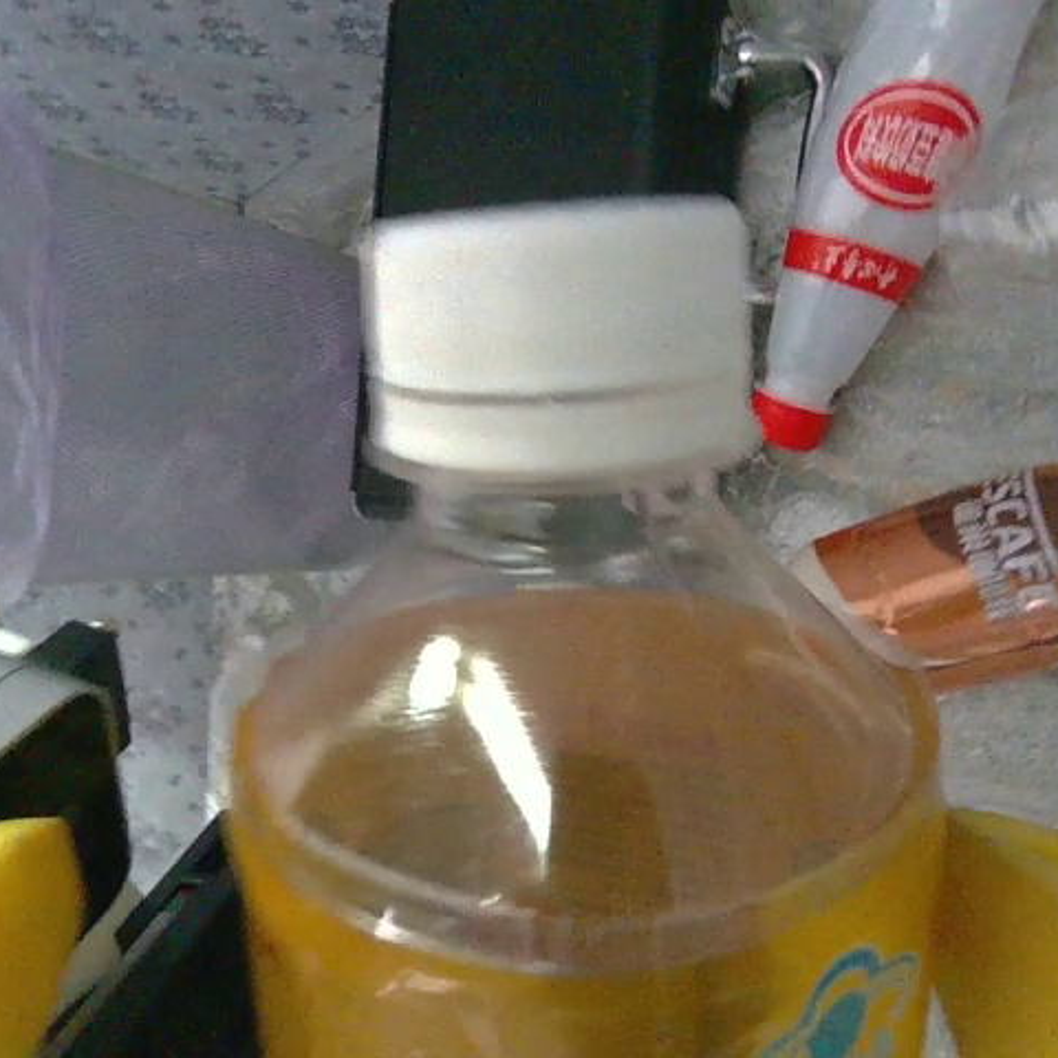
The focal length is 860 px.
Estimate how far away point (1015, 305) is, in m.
0.284
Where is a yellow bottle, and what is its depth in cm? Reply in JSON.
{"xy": [591, 772], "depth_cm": 7.4}
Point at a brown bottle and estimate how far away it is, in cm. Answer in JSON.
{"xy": [1010, 574], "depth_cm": 23.0}
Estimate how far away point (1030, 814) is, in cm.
27.3
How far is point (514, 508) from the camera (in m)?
0.085
